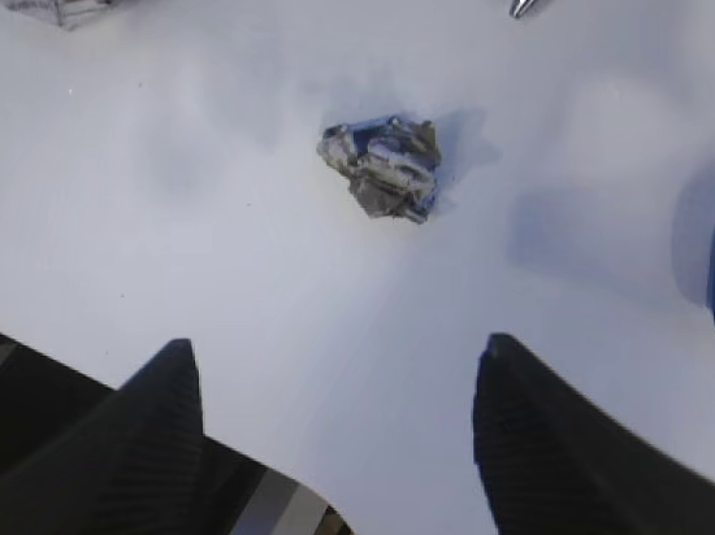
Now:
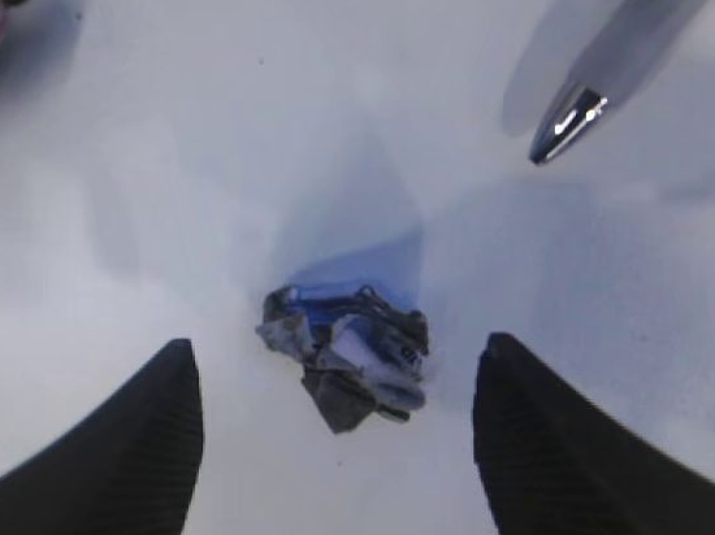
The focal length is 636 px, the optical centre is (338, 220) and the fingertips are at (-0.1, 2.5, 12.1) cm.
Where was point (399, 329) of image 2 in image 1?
[416, 137]
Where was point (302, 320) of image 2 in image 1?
[348, 133]
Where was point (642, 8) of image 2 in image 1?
out of view
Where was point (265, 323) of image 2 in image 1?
[324, 139]
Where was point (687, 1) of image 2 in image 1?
out of view
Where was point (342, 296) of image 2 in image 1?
[378, 125]
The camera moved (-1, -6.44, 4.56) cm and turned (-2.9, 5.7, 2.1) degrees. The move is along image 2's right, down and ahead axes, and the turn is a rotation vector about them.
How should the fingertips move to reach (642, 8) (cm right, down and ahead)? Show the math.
In image 1: out of view, so can't triangulate
Depth by eye ≈ 10.7 cm
Right of the camera = (x - centre x) · depth / focal length = (642 - 338) · 10.7 / 636 = 5.1 cm
Down from the camera = (y - centre y) · depth / focal length = (8 - 220) · 10.7 / 636 = -3.6 cm
From the fingertips = (right, down, depth) - fingertips = (5.1, -3.6, 10.7) - (-0.1, 2.5, 12.1) = (5.2, -6.1, -1.4) cm
Is that point where the fingertips would close? no
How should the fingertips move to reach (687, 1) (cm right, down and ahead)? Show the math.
In image 1: out of view, so can't triangulate
Depth by eye ≈ 10.7 cm
Right of the camera = (x - centre x) · depth / focal length = (687 - 338) · 10.7 / 636 = 5.9 cm
Down from the camera = (y - centre y) · depth / focal length = (1 - 220) · 10.7 / 636 = -3.7 cm
From the fingertips = (right, down, depth) - fingertips = (5.9, -3.7, 10.7) - (-0.1, 2.5, 12.1) = (6.0, -6.2, -1.4) cm
Is that point where the fingertips would close? no
